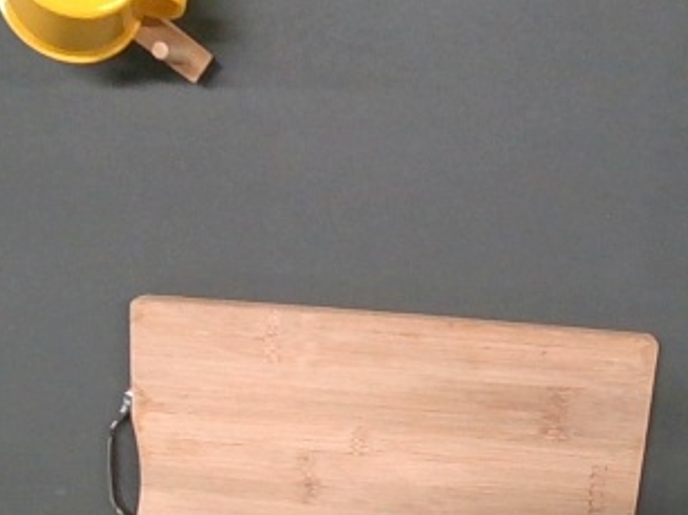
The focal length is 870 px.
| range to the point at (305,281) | 55.3 cm |
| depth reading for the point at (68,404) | 58.5 cm |
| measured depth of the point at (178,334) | 55.6 cm |
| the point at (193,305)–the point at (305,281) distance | 7.2 cm |
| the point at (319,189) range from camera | 54.5 cm |
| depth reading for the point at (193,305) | 55.3 cm |
